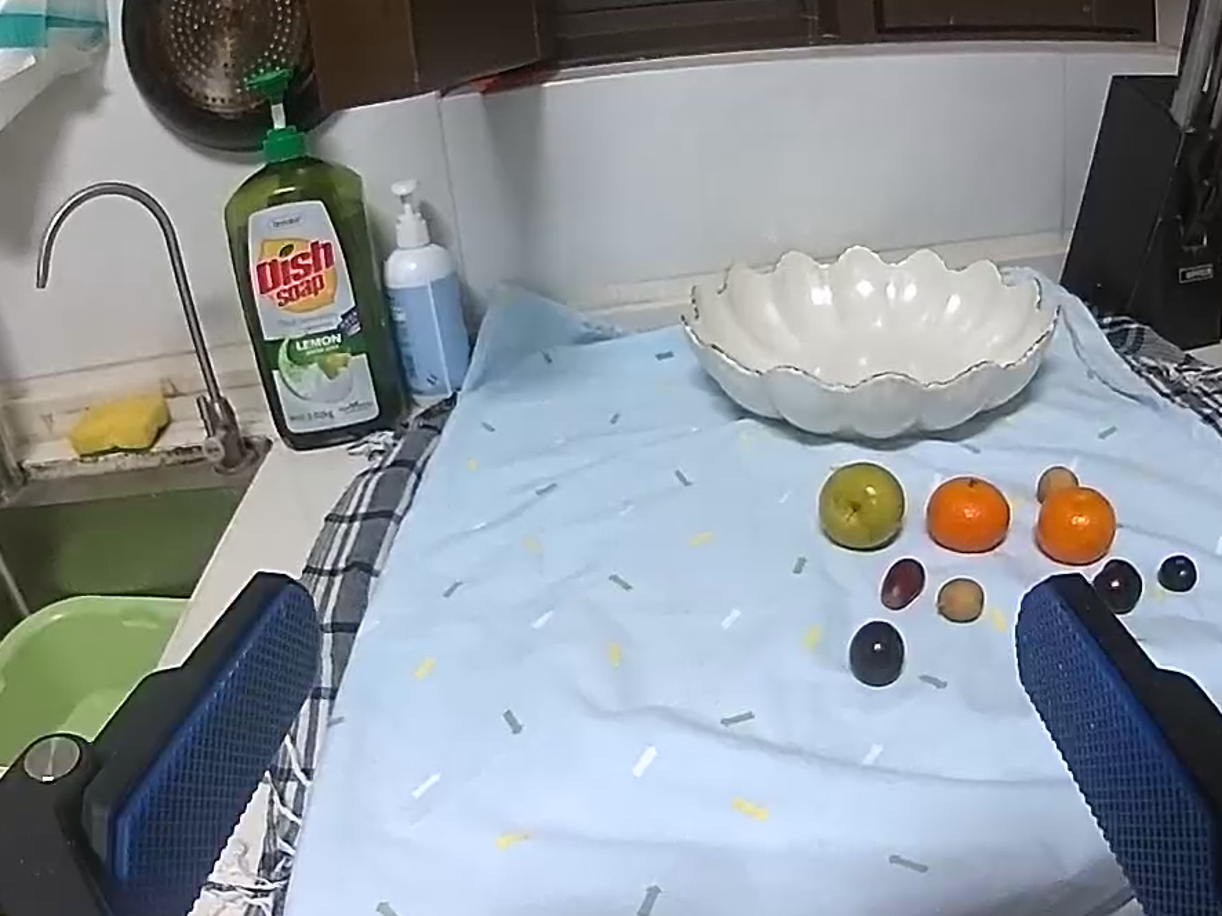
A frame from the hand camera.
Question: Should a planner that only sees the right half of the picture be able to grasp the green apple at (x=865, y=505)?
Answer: yes

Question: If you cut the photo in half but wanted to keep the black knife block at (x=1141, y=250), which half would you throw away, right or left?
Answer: left

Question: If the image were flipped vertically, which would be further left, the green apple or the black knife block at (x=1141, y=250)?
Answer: the green apple

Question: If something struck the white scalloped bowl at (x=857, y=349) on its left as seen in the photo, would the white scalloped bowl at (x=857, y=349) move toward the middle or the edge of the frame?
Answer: the edge

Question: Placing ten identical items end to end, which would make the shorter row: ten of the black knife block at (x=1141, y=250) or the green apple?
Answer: the green apple

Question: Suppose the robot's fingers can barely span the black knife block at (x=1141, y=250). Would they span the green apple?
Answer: yes

